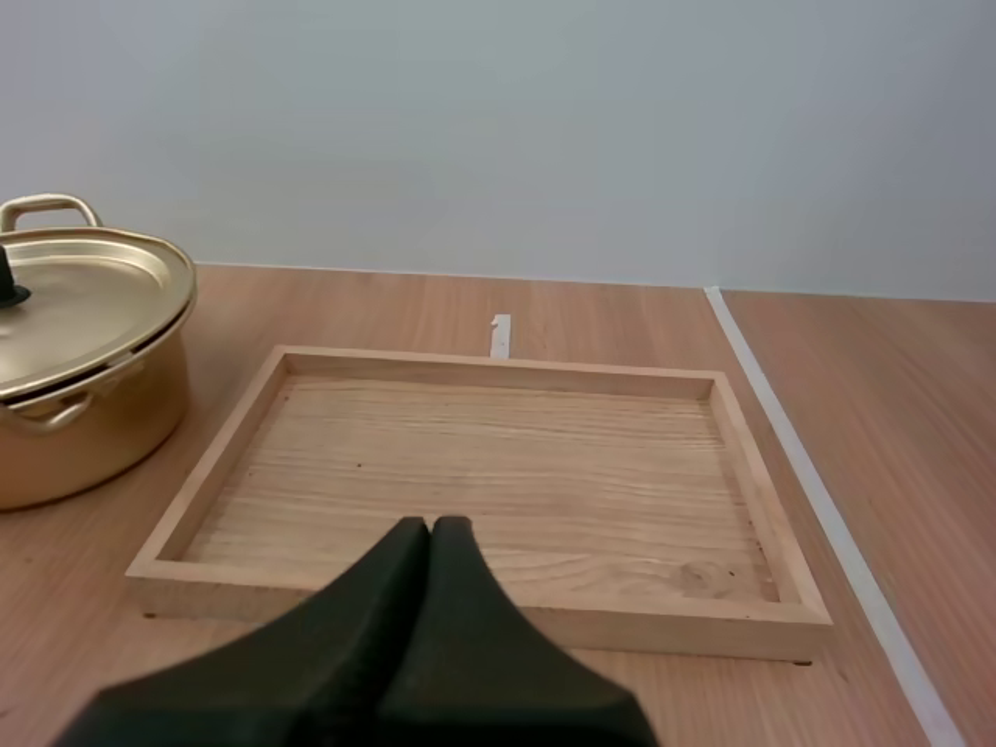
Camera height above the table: 21.8 cm
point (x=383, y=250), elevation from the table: 1.8 cm
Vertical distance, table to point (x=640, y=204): 6.5 cm
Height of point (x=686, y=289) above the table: 0.0 cm
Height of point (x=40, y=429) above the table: 5.6 cm
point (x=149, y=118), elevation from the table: 11.1 cm
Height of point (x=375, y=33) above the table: 16.9 cm
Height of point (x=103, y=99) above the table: 12.2 cm
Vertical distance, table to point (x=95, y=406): 5.2 cm
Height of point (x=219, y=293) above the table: 0.0 cm
